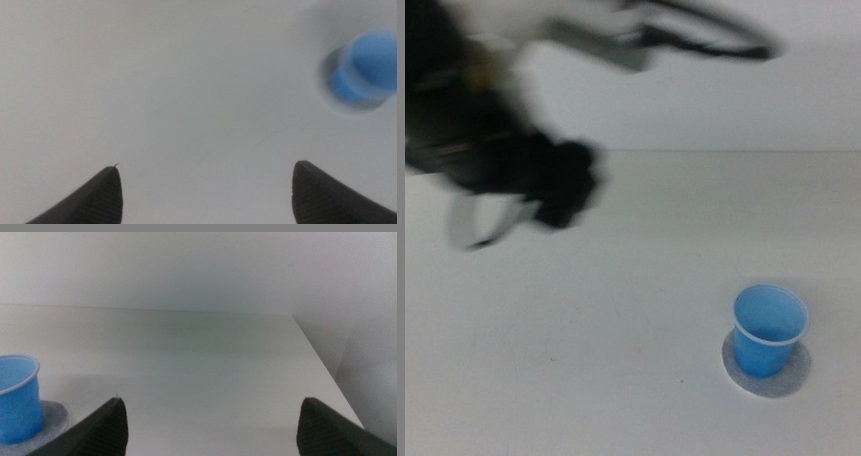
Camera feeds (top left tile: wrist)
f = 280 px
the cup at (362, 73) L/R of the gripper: Right.
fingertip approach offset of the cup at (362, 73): 9.0 inches.
